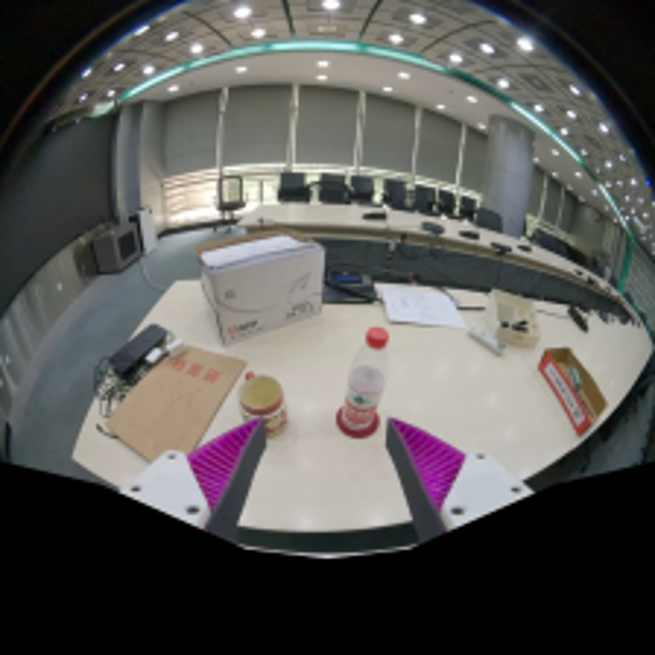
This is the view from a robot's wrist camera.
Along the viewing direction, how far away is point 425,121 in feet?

Point 425,121 sits about 13.2 ft away.

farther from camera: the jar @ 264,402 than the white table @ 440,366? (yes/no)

No

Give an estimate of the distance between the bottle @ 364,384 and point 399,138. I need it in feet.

Around 19.4 ft.

